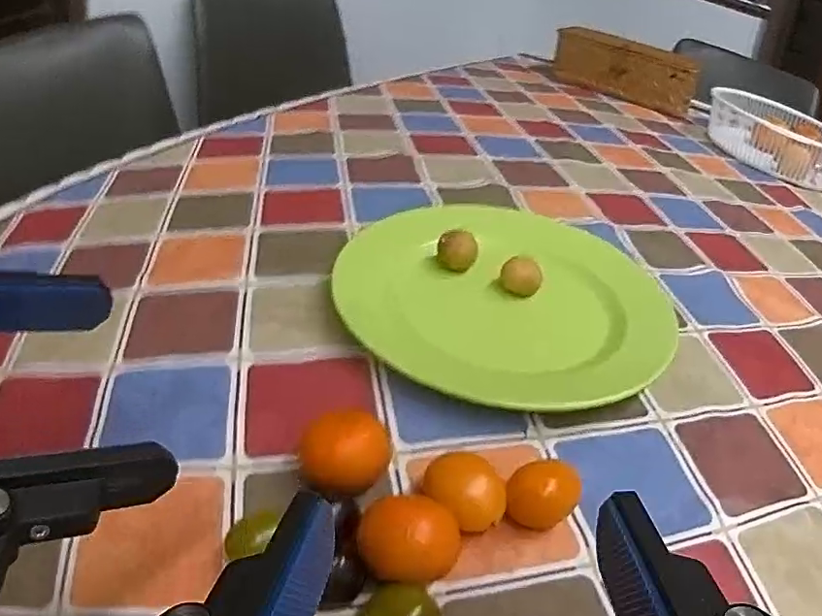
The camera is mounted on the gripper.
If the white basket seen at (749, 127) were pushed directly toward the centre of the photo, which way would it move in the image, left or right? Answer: Left.
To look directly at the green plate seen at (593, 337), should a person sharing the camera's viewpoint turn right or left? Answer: Right.
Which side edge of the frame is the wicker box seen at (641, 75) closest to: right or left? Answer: Right.
